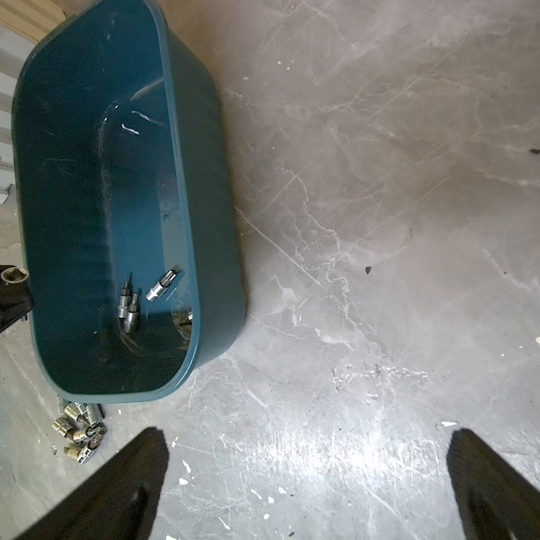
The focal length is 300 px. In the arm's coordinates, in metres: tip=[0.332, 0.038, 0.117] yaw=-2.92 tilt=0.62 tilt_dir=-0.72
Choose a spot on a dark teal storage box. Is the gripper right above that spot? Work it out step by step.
Dark teal storage box: at (123, 177)
Going straight down, the gripper lands at: (369, 358)
Gap right in the image ≈ -0.226 m
Gap up in the image ≈ 0.136 m
Image right, in the arm's axes = (cos(yaw), sin(yaw)) = (cos(-2.92), sin(-2.92)) = (-0.976, -0.220)
Image up, in the arm's axes = (-sin(yaw), cos(yaw)) = (0.220, -0.976)
Move = gap right × image right + gap up × image up = -0.226 × (-0.976, -0.220) + 0.136 × (0.220, -0.976) = (0.250, -0.083) m
New position = tip + move = (0.332, 0.038) + (0.250, -0.083) = (0.582, -0.045) m
Length of the move = √(0.250² + (-0.083)²) = 0.263 m
Lined up (within 0.02 m)? 0.263 ≥ 0.02, so no
